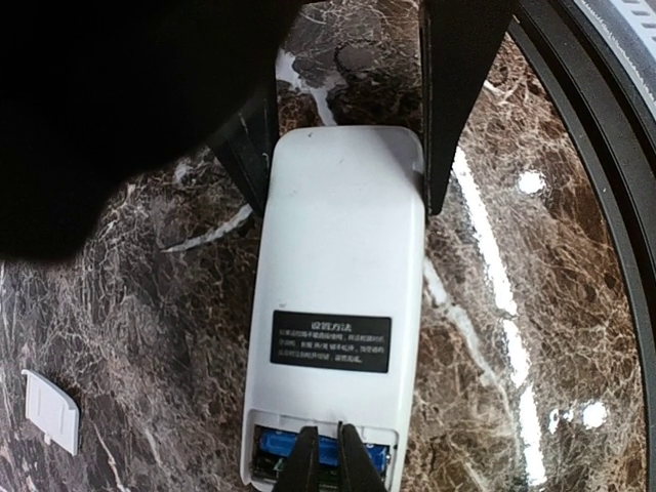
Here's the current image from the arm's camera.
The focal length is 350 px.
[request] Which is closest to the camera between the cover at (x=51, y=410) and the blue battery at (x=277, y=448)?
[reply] the blue battery
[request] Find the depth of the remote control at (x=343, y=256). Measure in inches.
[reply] 4.2 in
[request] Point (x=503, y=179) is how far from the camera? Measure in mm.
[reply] 120 mm
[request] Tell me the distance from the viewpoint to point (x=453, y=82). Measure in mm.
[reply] 72 mm
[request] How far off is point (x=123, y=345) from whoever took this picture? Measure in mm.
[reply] 138 mm
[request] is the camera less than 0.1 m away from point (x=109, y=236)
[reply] no
